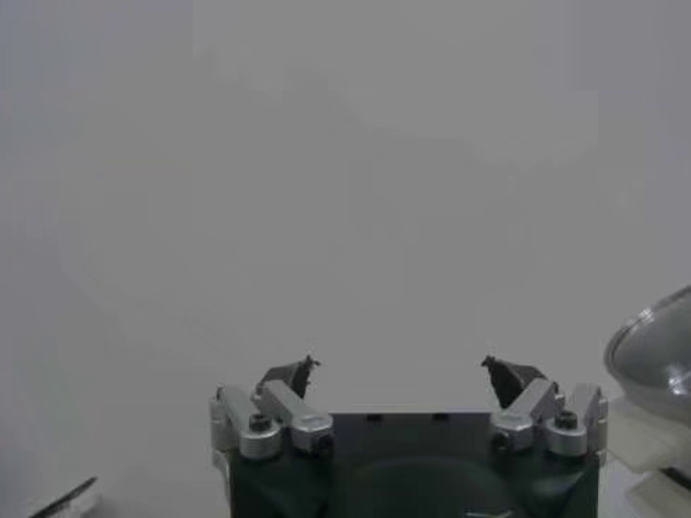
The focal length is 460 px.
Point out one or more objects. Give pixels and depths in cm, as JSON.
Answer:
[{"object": "covered steamer", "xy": [683, 338], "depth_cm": 40.4}]

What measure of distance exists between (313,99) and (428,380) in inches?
15.86

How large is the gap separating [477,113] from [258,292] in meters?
0.374

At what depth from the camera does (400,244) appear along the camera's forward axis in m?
0.607

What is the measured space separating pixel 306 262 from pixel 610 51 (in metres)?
0.473

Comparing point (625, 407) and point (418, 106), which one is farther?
point (418, 106)

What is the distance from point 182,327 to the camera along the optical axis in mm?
665

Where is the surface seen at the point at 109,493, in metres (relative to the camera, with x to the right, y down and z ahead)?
(-0.354, 0.351, 0.711)

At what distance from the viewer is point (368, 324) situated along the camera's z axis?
0.623 metres

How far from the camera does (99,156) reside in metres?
0.661

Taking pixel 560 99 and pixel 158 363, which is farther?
pixel 158 363

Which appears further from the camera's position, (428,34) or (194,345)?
(194,345)

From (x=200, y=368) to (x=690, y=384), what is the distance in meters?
0.582

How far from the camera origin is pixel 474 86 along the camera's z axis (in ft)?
1.902

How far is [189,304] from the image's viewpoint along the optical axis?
660 mm

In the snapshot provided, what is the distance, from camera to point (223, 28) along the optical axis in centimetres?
61.7

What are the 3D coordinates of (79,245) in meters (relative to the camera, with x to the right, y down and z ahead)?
(-0.376, -0.019, 0.678)

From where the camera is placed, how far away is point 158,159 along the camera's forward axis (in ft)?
2.125
